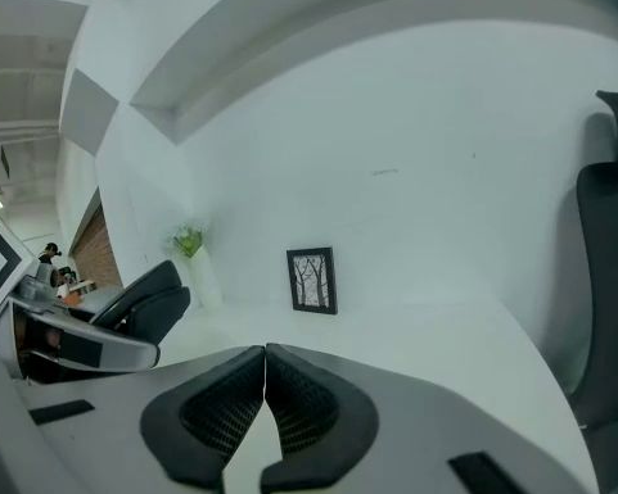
What's the z-distance of the point at (243, 175) from the camera? Answer: 466 millimetres
Which one's further back, the point at (321, 307) or the point at (419, 276)? Answer: the point at (321, 307)
What is the distance between the point at (152, 85) and the point at (243, 175), measured point to point? Answer: 407 millimetres
What depth does the camera see the point at (172, 348) at? Answer: 346 millimetres
If I drew a straight line from the point at (419, 276) to the point at (321, 307), how long would it be? Answer: 219 millimetres
What's the camera depth reading for the point at (130, 131)? Answer: 374 millimetres
Quick one: depth of the point at (329, 76)? Answer: 339 millimetres
